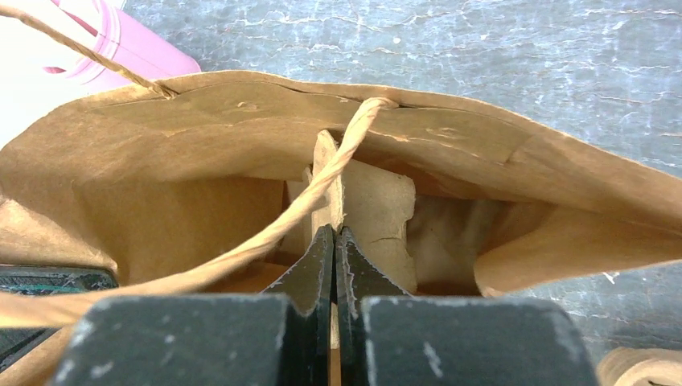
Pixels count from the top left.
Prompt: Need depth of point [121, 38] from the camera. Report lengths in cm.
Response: 37.2

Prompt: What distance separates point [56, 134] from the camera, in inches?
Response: 5.4

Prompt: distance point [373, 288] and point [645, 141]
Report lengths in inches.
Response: 15.3

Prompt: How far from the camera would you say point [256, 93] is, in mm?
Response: 127

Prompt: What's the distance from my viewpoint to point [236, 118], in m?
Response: 0.155

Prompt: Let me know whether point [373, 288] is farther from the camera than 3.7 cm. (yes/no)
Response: yes

